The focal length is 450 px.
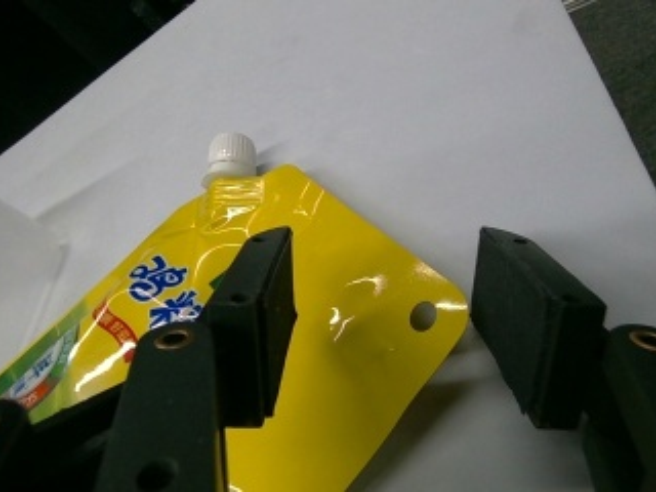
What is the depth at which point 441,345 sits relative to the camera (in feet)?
0.360

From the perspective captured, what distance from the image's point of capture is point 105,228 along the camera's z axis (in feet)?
0.892

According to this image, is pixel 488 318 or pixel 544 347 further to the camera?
pixel 488 318

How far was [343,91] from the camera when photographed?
196mm

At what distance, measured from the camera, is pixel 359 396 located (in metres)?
0.117

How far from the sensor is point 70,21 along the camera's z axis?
133.4cm

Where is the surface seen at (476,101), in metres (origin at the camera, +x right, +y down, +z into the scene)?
(0.050, -0.049, 0.147)

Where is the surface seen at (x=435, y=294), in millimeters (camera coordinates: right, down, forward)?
(26, 11, 105)

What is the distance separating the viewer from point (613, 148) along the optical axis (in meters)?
0.112

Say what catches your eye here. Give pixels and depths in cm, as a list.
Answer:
- pouch (341, 339): 12.6 cm
- white cap (230, 152): 19.0 cm

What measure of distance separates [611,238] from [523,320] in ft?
0.152

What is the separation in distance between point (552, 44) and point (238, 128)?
0.501 feet

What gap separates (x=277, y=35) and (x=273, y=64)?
2.6 cm

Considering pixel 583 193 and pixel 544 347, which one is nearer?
pixel 544 347

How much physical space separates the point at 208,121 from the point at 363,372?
0.194 m

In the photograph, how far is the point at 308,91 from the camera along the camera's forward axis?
213 millimetres

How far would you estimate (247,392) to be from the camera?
3.00 inches

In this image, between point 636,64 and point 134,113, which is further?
point 636,64
